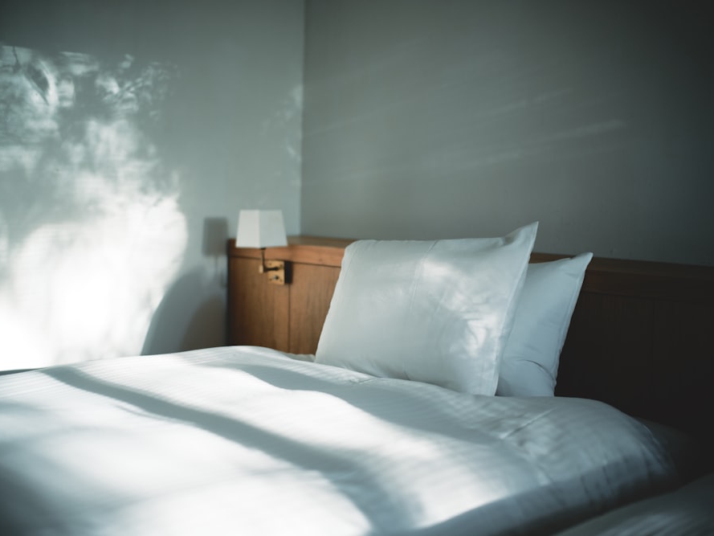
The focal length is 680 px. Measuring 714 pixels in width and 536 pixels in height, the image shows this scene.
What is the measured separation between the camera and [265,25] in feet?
10.7

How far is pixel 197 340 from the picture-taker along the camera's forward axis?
3.15 meters

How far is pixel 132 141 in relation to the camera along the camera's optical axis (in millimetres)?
2863

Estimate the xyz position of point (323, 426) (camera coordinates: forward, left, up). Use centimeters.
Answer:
(134, 7, -31)

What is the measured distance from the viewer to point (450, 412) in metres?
1.45

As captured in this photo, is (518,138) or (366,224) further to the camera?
(366,224)

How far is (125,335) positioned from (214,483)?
201 centimetres

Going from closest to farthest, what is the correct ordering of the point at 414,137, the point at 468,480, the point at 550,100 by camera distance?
the point at 468,480, the point at 550,100, the point at 414,137

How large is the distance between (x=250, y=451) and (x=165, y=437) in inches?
7.0

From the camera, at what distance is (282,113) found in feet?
11.0

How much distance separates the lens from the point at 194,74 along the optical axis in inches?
120

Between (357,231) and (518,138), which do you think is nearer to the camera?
(518,138)

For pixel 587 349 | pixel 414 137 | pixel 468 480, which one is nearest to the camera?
pixel 468 480

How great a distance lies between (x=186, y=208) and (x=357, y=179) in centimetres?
79

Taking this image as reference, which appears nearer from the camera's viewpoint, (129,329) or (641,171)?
(641,171)

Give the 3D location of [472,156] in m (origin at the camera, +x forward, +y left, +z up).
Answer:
(2.60, -0.44, 0.43)

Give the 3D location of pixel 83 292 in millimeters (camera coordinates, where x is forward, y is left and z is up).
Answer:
(2775, 1134, -103)

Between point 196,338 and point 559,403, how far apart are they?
2061mm

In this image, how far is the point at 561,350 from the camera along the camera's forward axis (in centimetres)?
188

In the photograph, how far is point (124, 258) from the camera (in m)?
2.89

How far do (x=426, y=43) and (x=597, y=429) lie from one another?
1895 millimetres

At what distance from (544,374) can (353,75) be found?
5.98 ft

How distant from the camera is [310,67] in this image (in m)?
3.36
